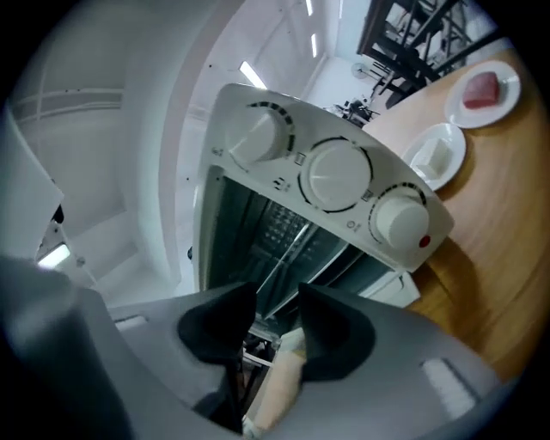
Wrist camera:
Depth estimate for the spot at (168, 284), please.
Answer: 80.0 inches
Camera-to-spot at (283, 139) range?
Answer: 3.4 inches
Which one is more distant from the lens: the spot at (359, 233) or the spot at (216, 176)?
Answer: the spot at (216, 176)
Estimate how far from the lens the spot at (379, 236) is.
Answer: 3.7 inches
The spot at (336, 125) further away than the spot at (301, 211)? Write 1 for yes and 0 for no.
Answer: 0
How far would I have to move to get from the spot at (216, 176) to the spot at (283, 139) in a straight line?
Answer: 3.1 inches
